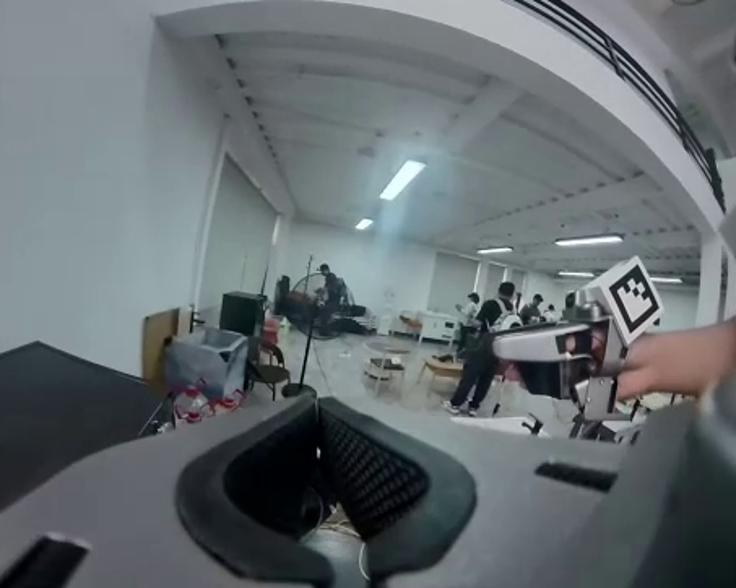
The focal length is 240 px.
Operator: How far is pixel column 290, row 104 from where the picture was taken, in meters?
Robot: 1.813 m
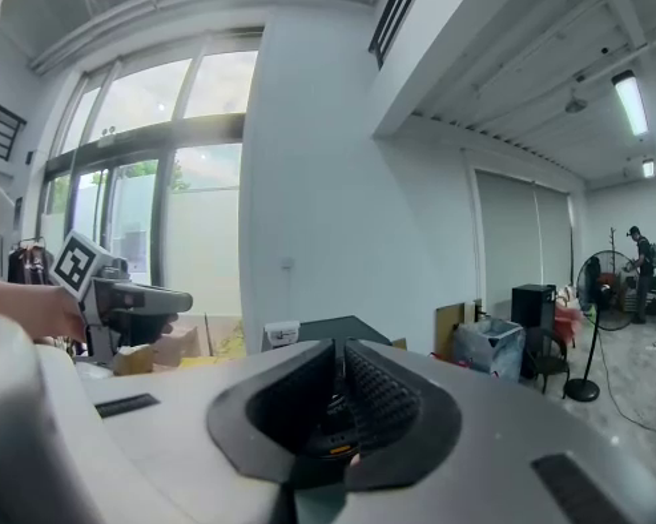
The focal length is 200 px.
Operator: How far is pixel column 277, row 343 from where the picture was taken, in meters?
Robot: 0.986 m
